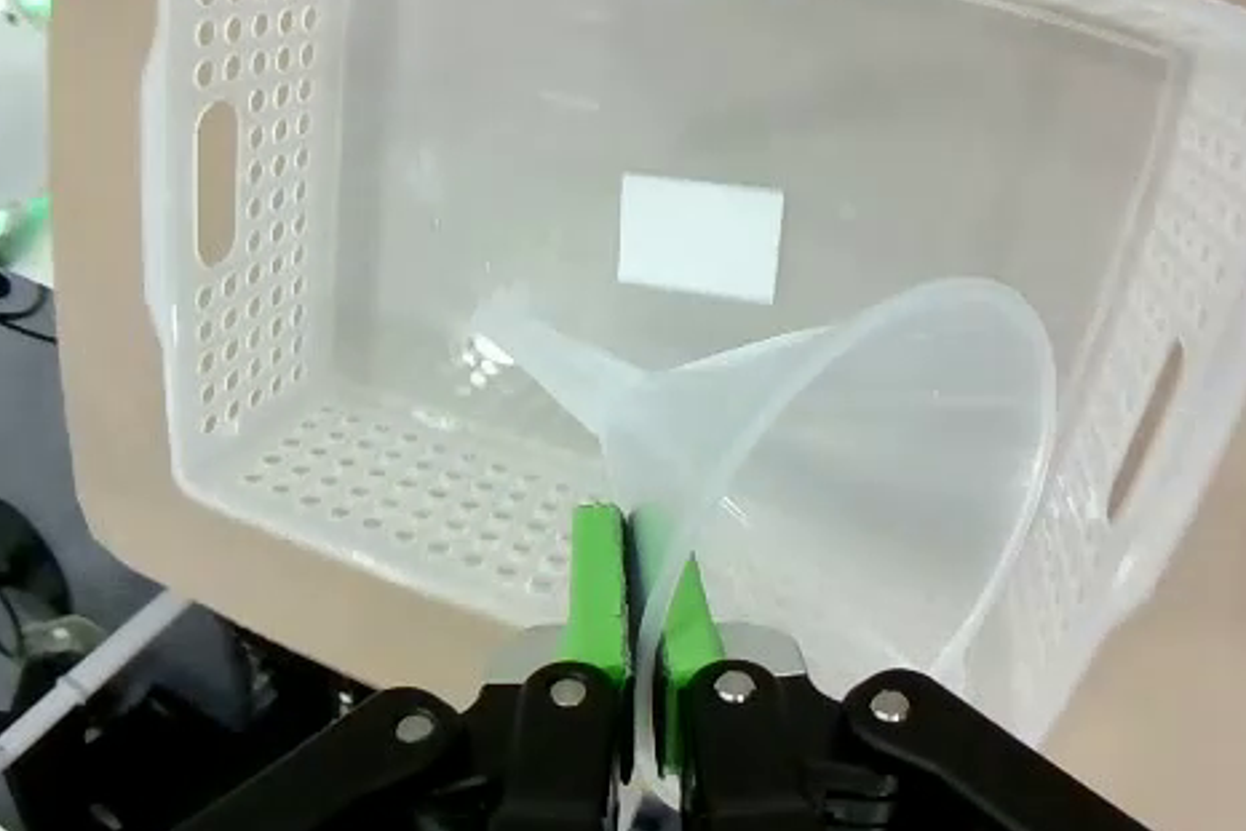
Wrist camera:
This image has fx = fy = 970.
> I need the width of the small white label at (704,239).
Maybe 3.6 cm.
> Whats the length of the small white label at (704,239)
It measures roughly 5.0 cm.
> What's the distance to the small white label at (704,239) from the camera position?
The small white label at (704,239) sits about 29.8 cm away.
